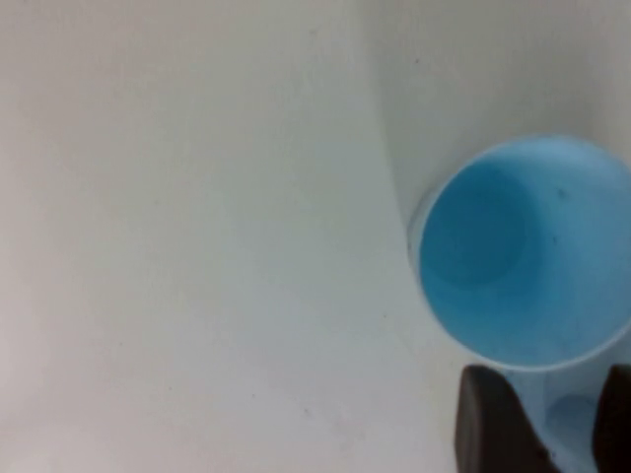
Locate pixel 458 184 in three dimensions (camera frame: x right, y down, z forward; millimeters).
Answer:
(67, -26, 262)

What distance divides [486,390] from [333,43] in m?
0.194

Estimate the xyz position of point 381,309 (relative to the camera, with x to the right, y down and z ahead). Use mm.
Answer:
(34, 31, 275)

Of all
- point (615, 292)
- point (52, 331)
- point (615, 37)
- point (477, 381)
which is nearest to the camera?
point (477, 381)

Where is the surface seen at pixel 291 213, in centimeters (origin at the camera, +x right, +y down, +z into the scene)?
(-0.7, -1.4, 27.1)

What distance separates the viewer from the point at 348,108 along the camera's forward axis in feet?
0.863

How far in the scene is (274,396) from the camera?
0.922 ft

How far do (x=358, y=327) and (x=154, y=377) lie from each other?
9.9 centimetres

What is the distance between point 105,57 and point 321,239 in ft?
0.411

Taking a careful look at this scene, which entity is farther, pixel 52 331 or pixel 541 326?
pixel 52 331

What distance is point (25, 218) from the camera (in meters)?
0.275

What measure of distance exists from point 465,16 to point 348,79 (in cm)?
5.4

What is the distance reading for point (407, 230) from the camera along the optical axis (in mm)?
270

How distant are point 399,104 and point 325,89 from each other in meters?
0.033

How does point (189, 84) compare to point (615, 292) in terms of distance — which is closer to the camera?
point (615, 292)

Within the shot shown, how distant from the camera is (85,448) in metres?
0.287

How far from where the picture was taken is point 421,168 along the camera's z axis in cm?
26.5

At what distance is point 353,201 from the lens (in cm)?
26.9

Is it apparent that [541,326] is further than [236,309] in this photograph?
No

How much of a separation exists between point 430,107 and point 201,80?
0.102 meters

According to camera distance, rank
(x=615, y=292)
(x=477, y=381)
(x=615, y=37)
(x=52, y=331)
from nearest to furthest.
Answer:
(x=477, y=381) < (x=615, y=292) < (x=615, y=37) < (x=52, y=331)

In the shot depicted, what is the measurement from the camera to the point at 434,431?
281 mm

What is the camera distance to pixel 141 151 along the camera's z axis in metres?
0.269
